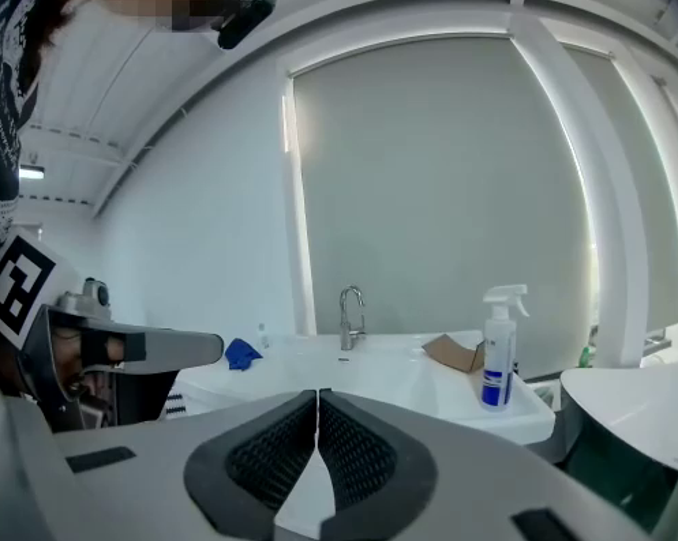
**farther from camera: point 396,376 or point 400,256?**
point 400,256

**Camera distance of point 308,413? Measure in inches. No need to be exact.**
4

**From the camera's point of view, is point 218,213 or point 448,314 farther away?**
point 218,213

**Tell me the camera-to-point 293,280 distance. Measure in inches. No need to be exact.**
39

